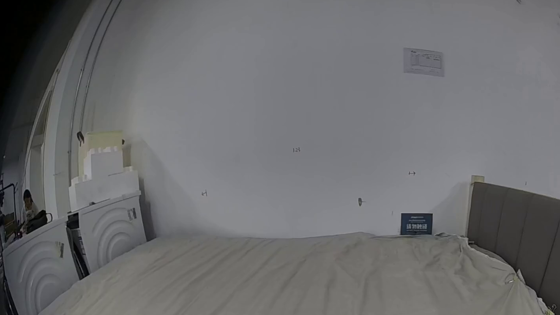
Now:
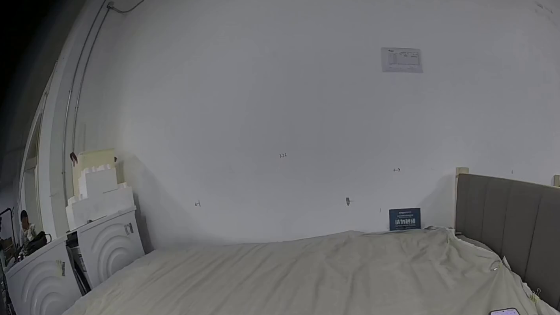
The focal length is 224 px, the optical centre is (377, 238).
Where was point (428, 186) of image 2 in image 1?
[442, 192]
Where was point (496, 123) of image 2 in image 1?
[513, 133]
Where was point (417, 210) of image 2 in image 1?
[430, 215]
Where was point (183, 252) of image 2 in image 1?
[186, 242]
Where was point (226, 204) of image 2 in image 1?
[234, 196]
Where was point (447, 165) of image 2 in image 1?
[462, 172]
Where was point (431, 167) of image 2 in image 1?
[446, 173]
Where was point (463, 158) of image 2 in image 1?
[478, 166]
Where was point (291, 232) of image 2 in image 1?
[299, 230]
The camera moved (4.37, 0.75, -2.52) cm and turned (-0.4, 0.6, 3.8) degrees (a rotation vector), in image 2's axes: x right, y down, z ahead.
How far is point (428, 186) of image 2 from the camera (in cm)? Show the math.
Same point in image 1: (442, 192)
Lens distortion: small
Corrected for the turn = (442, 192) rotated by (0.4, -0.6, -3.8) degrees = (436, 186)
Shift in x = 436 - 428 = 8 px, too small to triangulate
Estimated depth ≈ 120.2 cm
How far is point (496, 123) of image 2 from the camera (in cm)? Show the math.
Same point in image 1: (513, 133)
Lens distortion: too large to triangulate
Estimated depth ≈ 109.9 cm
